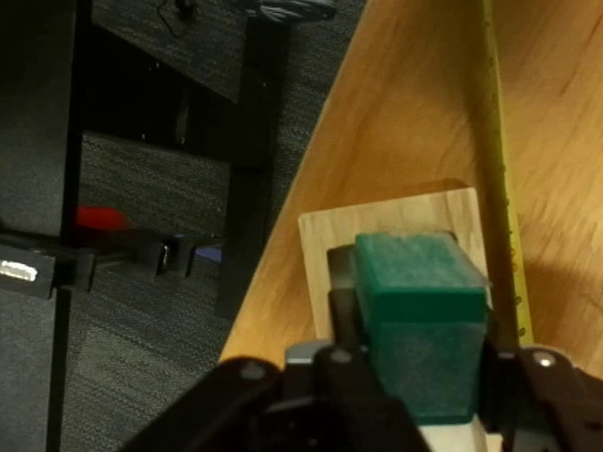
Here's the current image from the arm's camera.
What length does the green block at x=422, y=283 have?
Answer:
5.1 cm.
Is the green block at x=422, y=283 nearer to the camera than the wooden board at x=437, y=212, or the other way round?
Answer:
The green block.
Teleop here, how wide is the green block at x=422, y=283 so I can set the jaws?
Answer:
2.8 cm.
